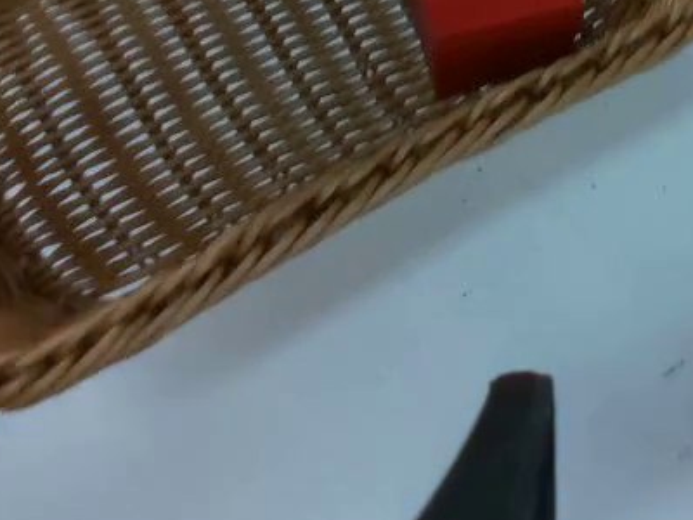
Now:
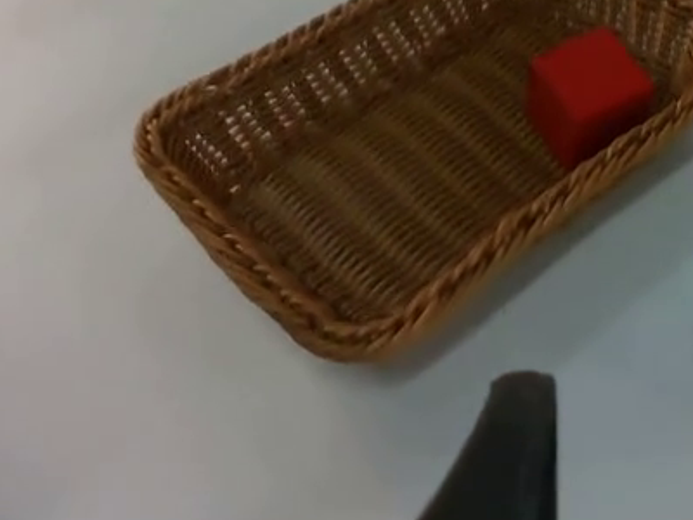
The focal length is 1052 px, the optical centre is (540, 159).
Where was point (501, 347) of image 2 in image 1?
[454, 342]
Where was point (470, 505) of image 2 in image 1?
on the gripper
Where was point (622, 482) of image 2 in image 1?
out of view
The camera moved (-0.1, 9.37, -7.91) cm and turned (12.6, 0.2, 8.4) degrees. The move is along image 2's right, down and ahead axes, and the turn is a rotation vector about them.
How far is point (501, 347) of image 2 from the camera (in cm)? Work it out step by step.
In image 1: (454, 342)
Lens distortion: small
Corrected for the turn = (454, 342) rotated by (-12.6, -0.2, -8.4) degrees = (492, 605)
Shift in y = 605 − 347 = 258 px
Pixels from centre = 605 − 159 = 446 px
Depth = (focal length × move down − pixels from centre × move ahead) / shift = (1052 × 9.37 − 446 × (-7.91)) / 258 = (9857.24 − (-3527.86)) / 258 = 13385.1 / 258 = 51.9 cm
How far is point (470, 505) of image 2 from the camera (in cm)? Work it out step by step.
In image 1: it moves with the camera, so can't triangulate
Depth ≈ 8.4 cm
